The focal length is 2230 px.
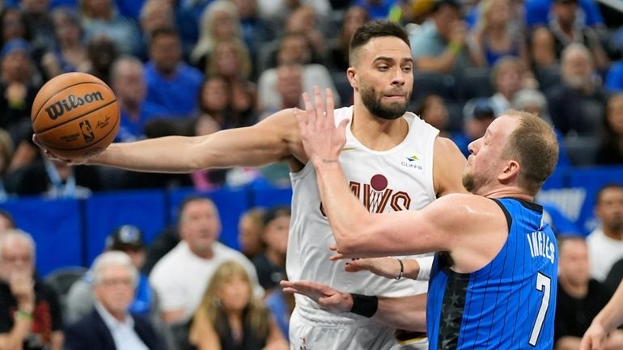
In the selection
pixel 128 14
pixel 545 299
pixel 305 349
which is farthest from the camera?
pixel 128 14

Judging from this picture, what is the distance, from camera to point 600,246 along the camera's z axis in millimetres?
20516

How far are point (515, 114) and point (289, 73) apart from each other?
13408 millimetres

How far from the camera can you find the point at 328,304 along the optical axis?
10914 mm

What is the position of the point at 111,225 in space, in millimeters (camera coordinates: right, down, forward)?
(-1803, 459, 20109)

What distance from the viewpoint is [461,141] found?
902 inches

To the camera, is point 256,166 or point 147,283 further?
point 147,283

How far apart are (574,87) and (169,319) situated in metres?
8.47

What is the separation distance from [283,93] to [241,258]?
4.48m

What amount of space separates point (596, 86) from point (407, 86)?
51.9 feet

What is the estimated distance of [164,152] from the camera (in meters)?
11.0

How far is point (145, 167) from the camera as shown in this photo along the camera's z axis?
1102 cm

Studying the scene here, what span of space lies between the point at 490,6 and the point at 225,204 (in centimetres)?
648

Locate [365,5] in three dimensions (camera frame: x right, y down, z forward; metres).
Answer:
(0.72, -2.28, 29.92)

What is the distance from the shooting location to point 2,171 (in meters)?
21.0

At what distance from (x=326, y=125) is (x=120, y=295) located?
6.88m

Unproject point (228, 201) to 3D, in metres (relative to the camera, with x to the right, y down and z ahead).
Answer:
(-0.78, 0.25, 21.11)

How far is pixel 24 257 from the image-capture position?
17.2m

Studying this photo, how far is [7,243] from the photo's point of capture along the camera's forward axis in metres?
17.0

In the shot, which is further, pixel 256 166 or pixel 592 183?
pixel 592 183

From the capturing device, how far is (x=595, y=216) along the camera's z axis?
76.0ft

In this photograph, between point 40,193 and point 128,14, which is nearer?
point 40,193

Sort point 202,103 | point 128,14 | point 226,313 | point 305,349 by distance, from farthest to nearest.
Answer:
1. point 128,14
2. point 202,103
3. point 226,313
4. point 305,349
